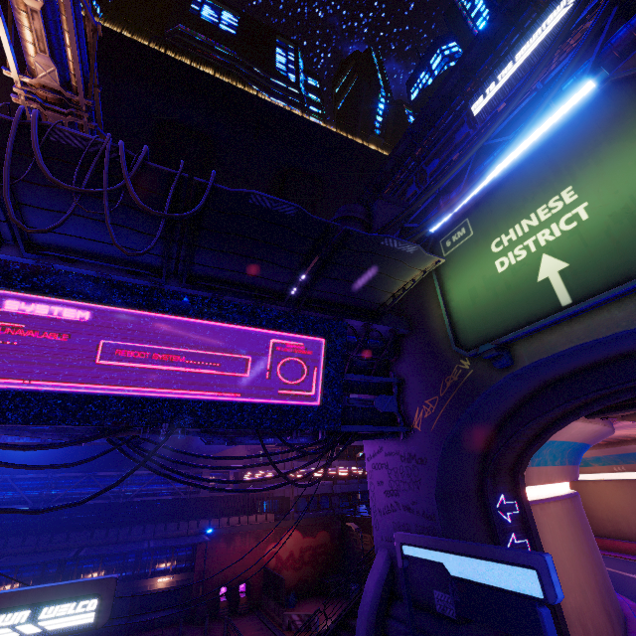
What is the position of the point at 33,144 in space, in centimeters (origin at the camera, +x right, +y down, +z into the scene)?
(-531, -323, 593)

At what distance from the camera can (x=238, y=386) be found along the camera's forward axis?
11.0m

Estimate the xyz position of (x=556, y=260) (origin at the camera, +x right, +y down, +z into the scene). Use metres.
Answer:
(6.89, -1.65, 9.17)

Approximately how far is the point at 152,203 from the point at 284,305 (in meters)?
5.71

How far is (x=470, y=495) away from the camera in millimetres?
13141

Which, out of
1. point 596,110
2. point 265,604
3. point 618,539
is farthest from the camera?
point 618,539

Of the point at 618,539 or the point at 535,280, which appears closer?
the point at 535,280

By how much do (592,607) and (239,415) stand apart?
18762 mm

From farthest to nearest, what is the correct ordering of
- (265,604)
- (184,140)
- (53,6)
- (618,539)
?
(184,140), (618,539), (265,604), (53,6)

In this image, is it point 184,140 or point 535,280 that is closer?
point 535,280

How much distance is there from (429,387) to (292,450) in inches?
248

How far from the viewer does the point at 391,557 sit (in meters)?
14.0

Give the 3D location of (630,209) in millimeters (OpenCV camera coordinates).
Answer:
(7697, -2680, 7832)

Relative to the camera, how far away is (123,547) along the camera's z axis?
886 inches

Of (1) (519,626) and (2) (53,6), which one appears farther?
(2) (53,6)

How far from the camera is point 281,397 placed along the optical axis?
11.6 metres

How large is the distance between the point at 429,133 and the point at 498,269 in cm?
3499

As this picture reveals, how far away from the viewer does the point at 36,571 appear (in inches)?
887

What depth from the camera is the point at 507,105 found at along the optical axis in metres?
10.5

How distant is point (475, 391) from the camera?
38.0 feet

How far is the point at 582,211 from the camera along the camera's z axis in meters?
8.78

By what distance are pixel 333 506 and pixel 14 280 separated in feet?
112

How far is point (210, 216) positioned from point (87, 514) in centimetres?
2957
